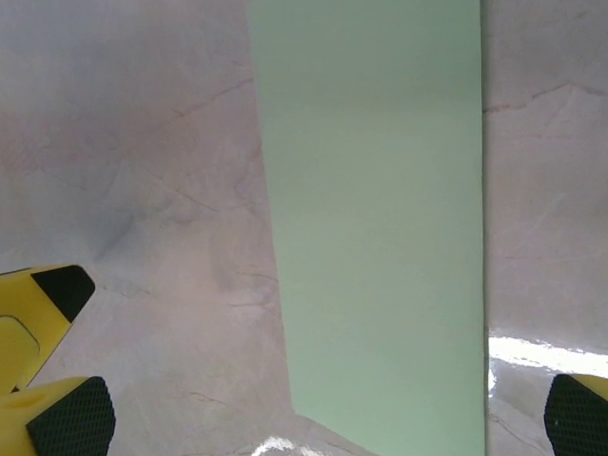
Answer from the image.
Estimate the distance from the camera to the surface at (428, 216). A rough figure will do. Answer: 6 inches
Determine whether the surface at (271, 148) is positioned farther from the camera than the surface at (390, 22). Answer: yep
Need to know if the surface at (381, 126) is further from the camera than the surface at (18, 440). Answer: yep
